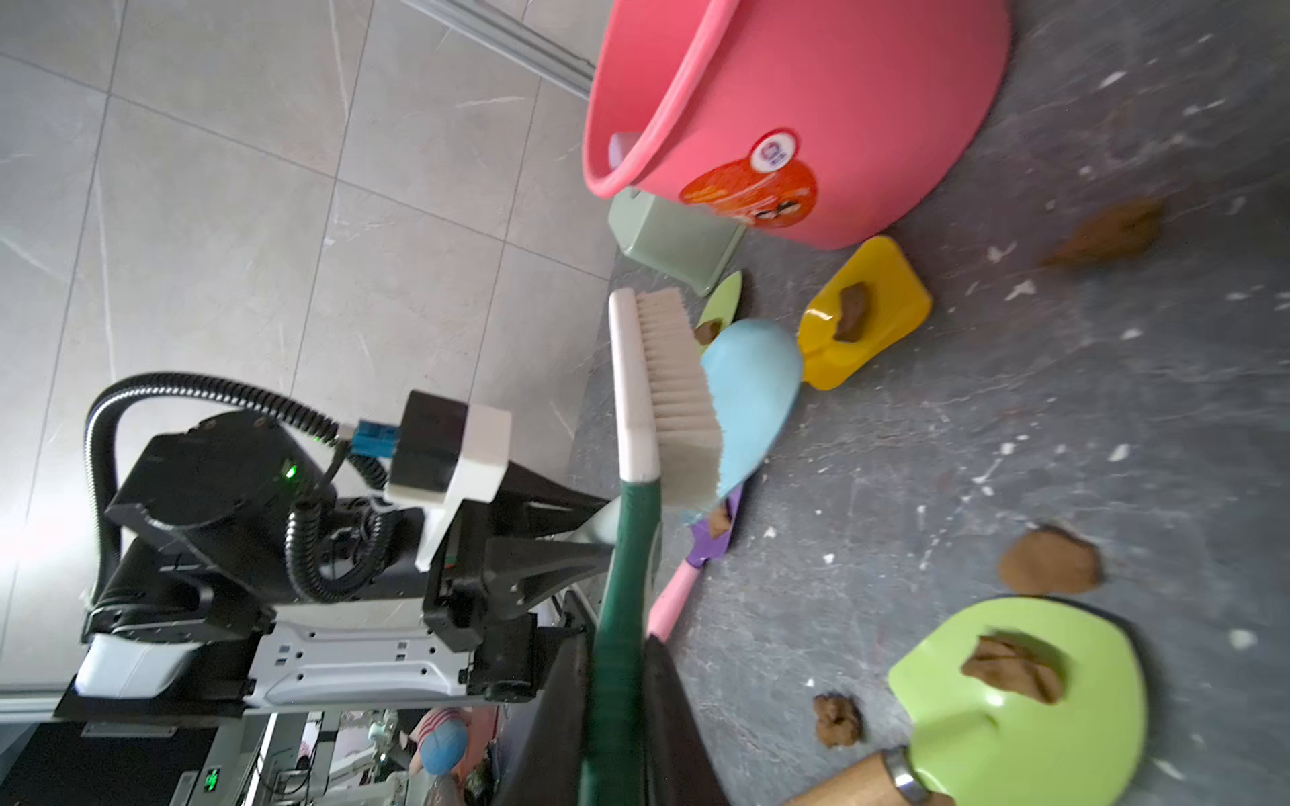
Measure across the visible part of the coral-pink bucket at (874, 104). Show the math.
Actual size ≈ 24.4 cm
Opposite edges: (586, 124), (981, 124)
Size in pixels = 981 - 586 = 395 px
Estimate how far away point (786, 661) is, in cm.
29.9
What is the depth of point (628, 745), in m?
0.07
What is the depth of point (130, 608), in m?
0.23
